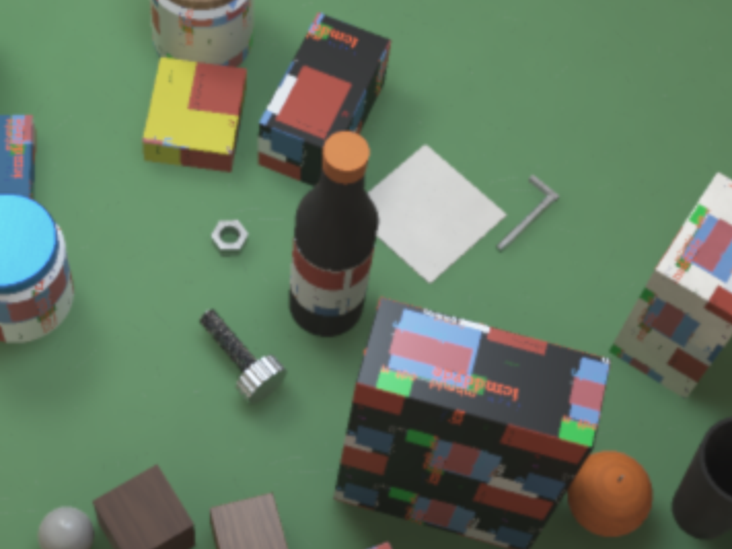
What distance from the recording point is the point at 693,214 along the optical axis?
1067 mm

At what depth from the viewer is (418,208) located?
3.991 feet

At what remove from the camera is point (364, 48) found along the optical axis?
1.209m

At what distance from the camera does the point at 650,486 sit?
1.080 m

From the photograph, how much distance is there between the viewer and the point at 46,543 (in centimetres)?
103.4

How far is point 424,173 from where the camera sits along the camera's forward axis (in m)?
1.232

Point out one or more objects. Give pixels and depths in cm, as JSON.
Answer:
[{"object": "block", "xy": [251, 545], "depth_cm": 104.1}, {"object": "box", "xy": [704, 284], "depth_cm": 104.2}]

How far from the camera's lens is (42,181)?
3.943 feet

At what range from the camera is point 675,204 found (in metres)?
1.242
